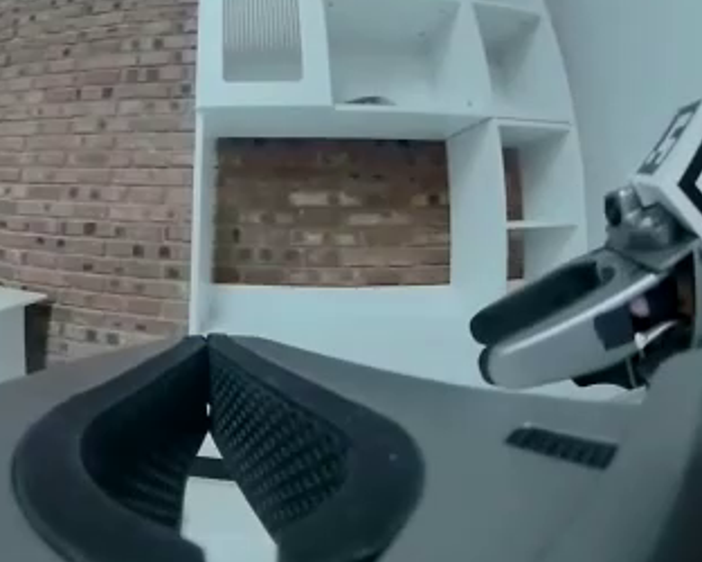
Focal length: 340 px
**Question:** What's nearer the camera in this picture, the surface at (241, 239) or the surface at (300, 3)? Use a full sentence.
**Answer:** Checking the surface at (241, 239) against the surface at (300, 3), the one with less depth is the surface at (300, 3).

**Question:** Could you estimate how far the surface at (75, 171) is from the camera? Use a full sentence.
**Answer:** Seen from the camera, the surface at (75, 171) lies at a depth of 79.2 centimetres.

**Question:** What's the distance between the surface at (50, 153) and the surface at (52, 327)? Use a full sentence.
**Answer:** The Euclidean distance from the surface at (50, 153) to the surface at (52, 327) measures 60.6 centimetres.

